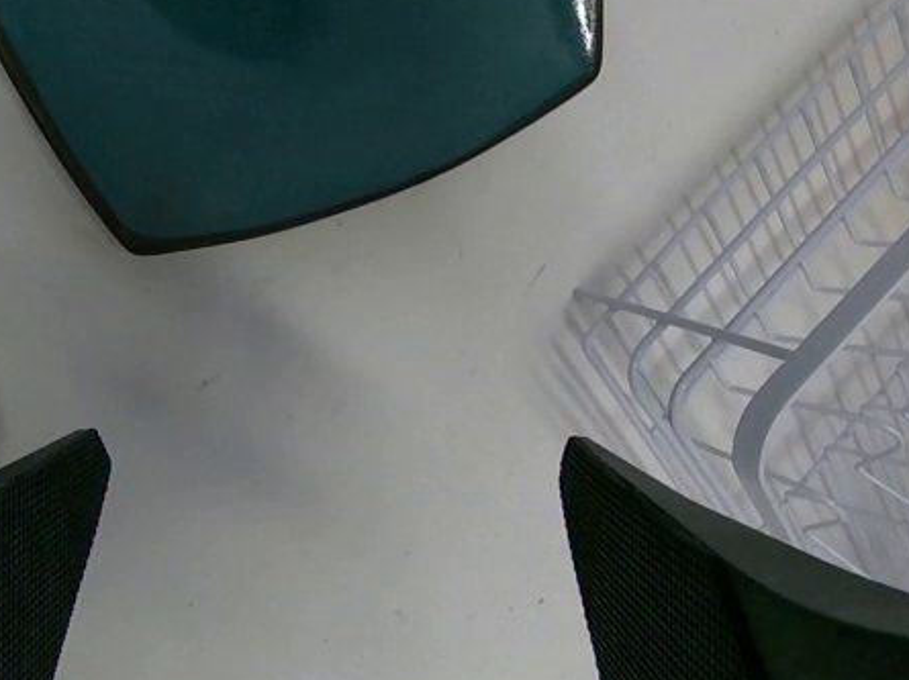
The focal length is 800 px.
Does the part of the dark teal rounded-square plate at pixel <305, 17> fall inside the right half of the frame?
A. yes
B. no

B.

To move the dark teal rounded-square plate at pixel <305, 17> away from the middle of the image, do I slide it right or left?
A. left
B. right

A.

